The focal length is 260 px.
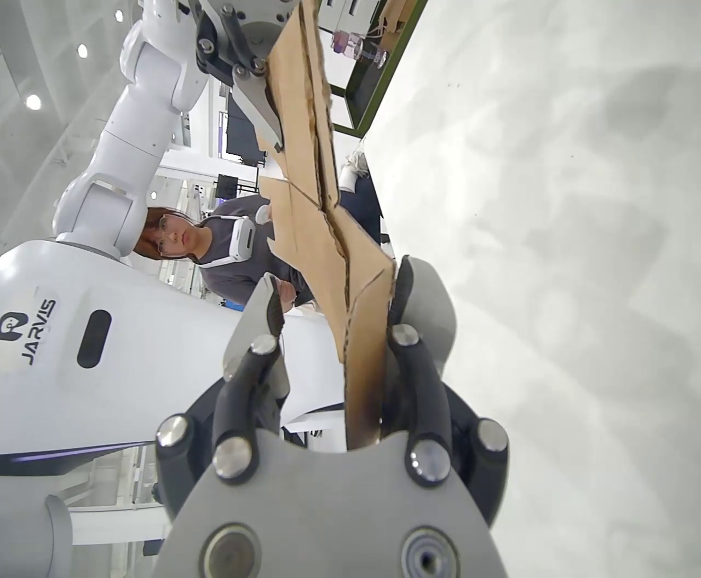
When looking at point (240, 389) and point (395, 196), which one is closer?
point (240, 389)

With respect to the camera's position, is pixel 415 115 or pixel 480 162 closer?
pixel 480 162

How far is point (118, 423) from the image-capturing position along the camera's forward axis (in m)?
0.289

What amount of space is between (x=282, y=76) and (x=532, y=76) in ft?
0.945

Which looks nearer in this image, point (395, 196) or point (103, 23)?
point (395, 196)

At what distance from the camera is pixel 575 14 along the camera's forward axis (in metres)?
0.215

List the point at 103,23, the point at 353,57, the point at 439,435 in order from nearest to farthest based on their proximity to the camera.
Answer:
1. the point at 439,435
2. the point at 353,57
3. the point at 103,23

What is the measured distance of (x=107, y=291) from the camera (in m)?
0.320

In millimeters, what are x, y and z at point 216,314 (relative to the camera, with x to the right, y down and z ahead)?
(-212, 67, 432)

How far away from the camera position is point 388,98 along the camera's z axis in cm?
55.1

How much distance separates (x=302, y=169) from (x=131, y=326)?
33.2 cm

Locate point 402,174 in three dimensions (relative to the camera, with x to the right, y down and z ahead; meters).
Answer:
(0.113, -0.193, 0.498)

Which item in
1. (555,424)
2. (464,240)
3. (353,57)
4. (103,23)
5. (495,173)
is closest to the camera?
(555,424)

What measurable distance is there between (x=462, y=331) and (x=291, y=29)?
0.353m

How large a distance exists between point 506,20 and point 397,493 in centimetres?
46.5

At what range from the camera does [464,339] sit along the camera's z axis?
0.343 meters

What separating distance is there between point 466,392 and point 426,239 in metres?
0.234

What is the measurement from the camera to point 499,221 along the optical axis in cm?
30.3

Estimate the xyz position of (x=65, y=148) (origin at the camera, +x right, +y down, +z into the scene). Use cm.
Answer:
(-498.2, -225.0, 426.4)

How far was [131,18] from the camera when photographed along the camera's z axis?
4.798 metres

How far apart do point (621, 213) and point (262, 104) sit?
291 mm

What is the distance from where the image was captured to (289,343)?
472mm

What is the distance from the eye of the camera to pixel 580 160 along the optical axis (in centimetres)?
22.4
